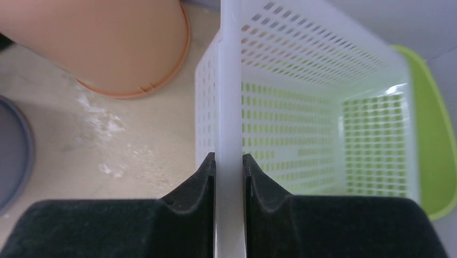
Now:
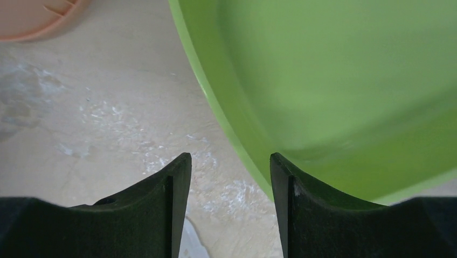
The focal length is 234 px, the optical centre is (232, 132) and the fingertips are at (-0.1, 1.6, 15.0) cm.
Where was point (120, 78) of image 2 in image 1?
[161, 134]
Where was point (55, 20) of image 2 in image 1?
[138, 93]
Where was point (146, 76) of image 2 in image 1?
[177, 137]
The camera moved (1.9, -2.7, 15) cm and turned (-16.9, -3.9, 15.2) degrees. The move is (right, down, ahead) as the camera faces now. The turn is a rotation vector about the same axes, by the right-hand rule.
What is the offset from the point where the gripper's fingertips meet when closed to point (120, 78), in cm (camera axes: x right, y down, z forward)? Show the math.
Same point in image 1: (161, 134)
Lens distortion: small
Without the rotation = (161, 134) rotated by (16.9, 3.9, -15.2) degrees = (170, 82)
Disparity in x = 170 - 120 = 50 px
Pixels from centre = 170 - 232 = -62 px
Depth = (focal length · move right - pixels from centre · move ahead) / disparity = (234 · 1.9 - (-62) · 15) / 50 = (444.6 - (-930)) / 50 = 1374.6 / 50 = 27.5 cm
Right of the camera ≈ -13.4 cm
Down from the camera ≈ -6.5 cm
Offset = (right, down, depth) - fingertips = (-13.4, -6.5, 27.5) - (-0.1, 1.6, 15.0) = (-13.3, -8.1, 12.5) cm
If I closed now, would that point be between the fingertips? no
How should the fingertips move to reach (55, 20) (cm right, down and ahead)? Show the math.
Same point in image 1: (138, 93)
Lens distortion: small
Without the rotation = (138, 93) rotated by (16.9, 3.9, -15.2) degrees = (133, 46)
Disparity in x = 133 - 55 = 78 px
Pixels from centre = 133 - 232 = -99 px
Depth = (focal length · move right - pixels from centre · move ahead) / disparity = (234 · 1.9 - (-99) · 15) / 78 = (444.6 - (-1485)) / 78 = 1929.6 / 78 = 24.7 cm
Right of the camera ≈ -19.1 cm
Down from the camera ≈ -12.0 cm
Offset = (right, down, depth) - fingertips = (-19.1, -12.0, 24.7) - (-0.1, 1.6, 15.0) = (-19.0, -13.6, 9.7) cm
If I closed now, would that point be between the fingertips? no
